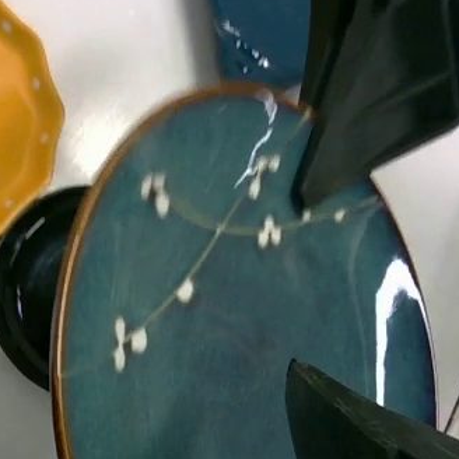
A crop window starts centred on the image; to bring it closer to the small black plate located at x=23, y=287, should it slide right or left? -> left
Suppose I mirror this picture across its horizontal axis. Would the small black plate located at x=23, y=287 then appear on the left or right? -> left
